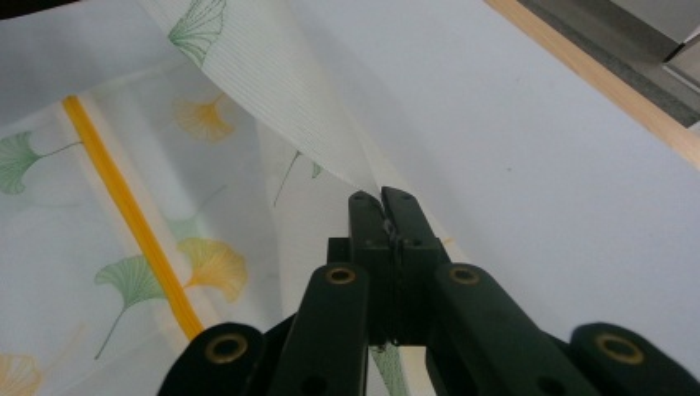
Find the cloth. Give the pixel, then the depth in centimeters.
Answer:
(273, 75), 16.3 centimeters

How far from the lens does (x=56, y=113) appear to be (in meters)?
0.272

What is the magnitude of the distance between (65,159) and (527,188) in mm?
338

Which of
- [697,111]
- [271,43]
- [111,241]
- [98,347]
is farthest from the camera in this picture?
[697,111]

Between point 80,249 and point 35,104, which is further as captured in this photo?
point 35,104

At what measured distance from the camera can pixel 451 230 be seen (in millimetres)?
248

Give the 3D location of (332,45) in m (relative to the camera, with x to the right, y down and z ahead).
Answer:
(-0.015, -0.139, 0.328)

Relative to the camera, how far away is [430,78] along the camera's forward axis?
31.7 cm

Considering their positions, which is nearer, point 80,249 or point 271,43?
point 271,43

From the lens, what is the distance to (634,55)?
1.286 meters

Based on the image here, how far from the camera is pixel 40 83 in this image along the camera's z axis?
28.4 cm

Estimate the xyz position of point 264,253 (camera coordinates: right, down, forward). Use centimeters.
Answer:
(-5.4, 3.6, 23.0)

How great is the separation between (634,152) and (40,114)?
47.0cm

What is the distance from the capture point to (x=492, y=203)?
0.261m

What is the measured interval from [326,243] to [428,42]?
0.735ft

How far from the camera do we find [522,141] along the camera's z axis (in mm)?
290

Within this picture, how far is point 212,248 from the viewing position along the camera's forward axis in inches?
9.05

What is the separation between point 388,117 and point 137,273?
0.210 m
